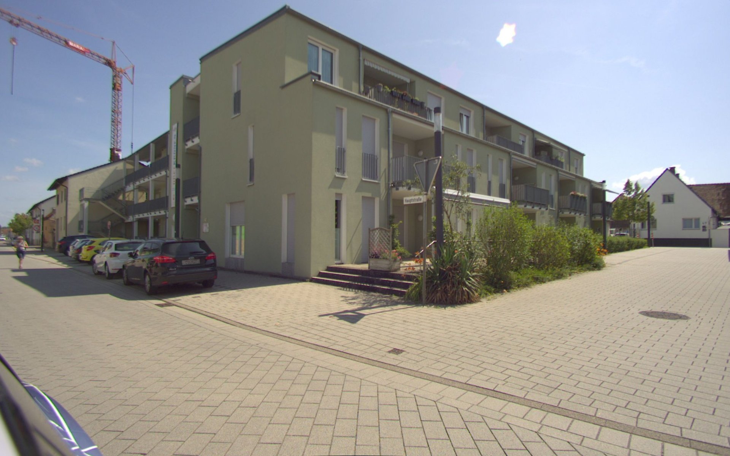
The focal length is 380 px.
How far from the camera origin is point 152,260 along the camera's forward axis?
9969 millimetres

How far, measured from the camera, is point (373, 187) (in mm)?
13962

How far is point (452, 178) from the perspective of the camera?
9446mm

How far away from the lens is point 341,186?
12900mm

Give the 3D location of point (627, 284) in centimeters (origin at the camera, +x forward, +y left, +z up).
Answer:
(1133, -802, -167)

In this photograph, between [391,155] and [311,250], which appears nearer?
[311,250]

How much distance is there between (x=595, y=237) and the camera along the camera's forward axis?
50.9 feet

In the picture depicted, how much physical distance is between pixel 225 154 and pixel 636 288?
1573cm

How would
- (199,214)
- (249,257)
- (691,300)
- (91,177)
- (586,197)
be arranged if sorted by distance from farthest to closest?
1. (91,177)
2. (586,197)
3. (199,214)
4. (249,257)
5. (691,300)

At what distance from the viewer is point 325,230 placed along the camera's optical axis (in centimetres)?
1235

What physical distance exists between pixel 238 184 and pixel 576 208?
917 inches

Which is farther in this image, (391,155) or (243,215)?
(243,215)

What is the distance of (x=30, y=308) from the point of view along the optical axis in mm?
8172

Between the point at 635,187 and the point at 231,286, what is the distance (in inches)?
1505

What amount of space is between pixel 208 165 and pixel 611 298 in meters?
16.6

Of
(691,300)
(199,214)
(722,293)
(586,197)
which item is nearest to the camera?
(691,300)

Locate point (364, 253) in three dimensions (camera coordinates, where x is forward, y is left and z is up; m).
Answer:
(13.80, -0.18, -0.94)

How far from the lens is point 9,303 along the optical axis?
8907 millimetres

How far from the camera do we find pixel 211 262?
10.4 meters

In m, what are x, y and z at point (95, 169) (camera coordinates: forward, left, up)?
(38.68, 26.93, 5.68)

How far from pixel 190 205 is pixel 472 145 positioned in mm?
14968

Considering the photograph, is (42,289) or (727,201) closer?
(42,289)

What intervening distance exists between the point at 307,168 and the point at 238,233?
18.2ft
